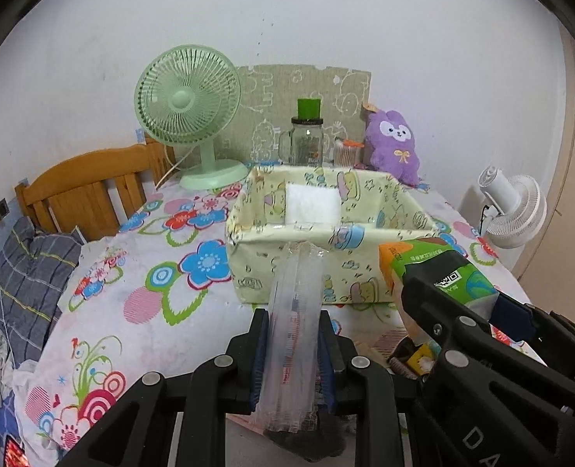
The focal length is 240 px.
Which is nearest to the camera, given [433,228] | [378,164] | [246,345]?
[246,345]

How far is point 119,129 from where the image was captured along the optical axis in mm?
564

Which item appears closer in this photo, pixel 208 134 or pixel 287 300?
pixel 287 300

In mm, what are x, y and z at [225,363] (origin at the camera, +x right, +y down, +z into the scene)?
(-21, 43, 69)

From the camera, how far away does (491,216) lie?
0.583 meters

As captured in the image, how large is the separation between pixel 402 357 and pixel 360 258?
0.097 metres

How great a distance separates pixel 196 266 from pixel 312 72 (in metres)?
0.560

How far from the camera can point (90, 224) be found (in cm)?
70.7

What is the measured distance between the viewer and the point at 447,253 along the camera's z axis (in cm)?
12.3

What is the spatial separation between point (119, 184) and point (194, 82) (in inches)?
19.68

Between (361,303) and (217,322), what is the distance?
15.6 centimetres

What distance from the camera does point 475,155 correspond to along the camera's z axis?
0.632 metres

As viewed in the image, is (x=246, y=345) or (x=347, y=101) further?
(x=347, y=101)

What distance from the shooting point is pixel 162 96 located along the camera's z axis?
35.1 cm

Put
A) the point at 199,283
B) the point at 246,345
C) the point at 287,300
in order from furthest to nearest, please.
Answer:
the point at 199,283 > the point at 287,300 > the point at 246,345

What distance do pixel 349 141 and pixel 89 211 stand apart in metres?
0.925

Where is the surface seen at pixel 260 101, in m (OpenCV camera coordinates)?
(-0.074, -0.359, 0.577)

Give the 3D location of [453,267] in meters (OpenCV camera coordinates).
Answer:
(0.095, 0.017, 0.112)

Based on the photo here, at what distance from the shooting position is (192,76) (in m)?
0.341

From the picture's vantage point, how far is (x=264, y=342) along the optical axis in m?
0.094

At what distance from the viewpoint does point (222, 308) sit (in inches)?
9.62

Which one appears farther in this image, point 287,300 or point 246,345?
point 287,300

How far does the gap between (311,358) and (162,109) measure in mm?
471
